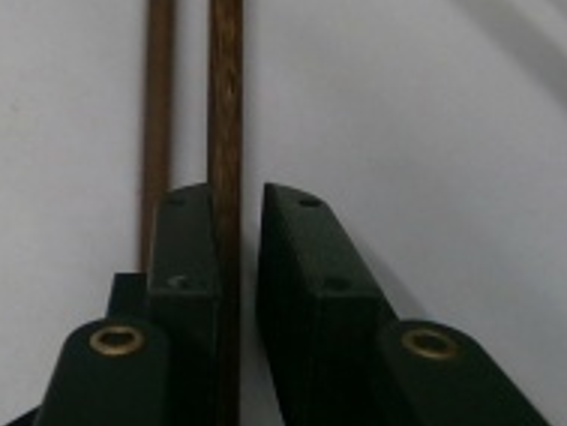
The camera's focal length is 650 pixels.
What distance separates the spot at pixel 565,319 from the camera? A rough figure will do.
5 in
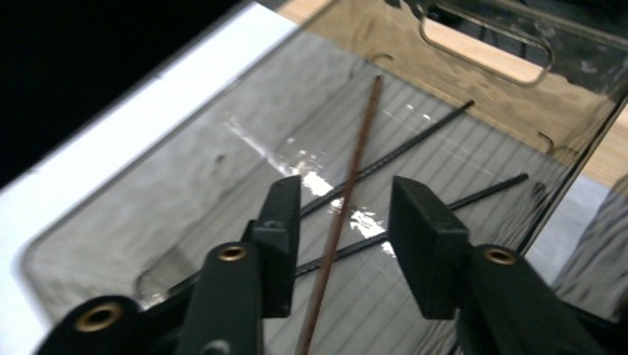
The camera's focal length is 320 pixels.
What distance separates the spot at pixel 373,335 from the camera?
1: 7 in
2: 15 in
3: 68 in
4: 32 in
1
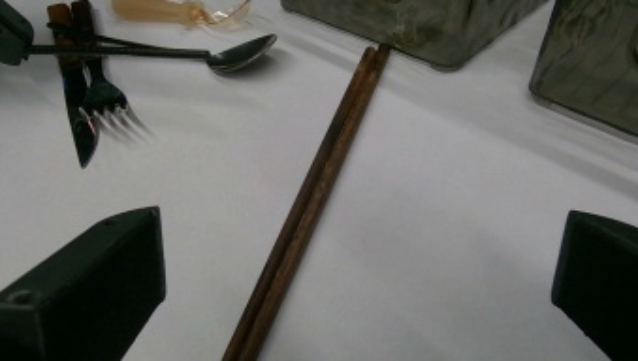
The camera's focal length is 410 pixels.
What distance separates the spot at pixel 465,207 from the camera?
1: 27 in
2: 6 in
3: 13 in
2
